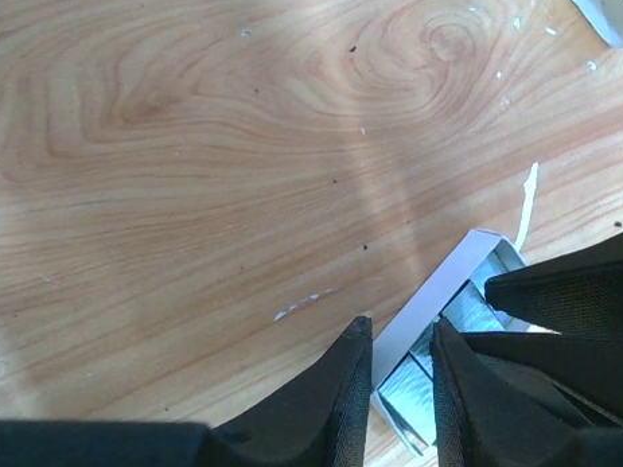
### Is distance camera to point (186, 273) smaller than 6 cm? Reply YES or NO.
NO.

### How far away from the viewer does point (599, 238) sit? Tell me briefly.
Roughly 19.0 cm.

### What's the camera depth reading for point (24, 14)? Tell me briefly.
Close to 11.5 cm.

### is the camera less than 30 cm away from point (590, 229)
Reply YES or NO.
YES.

### How far into the scene is point (619, 295), counting from the camera? Tell me briefly.
Approximately 11.4 cm.

### How far is point (429, 135) from me, looking through this camera? Tell me briefly.
Depth: 15.5 cm.

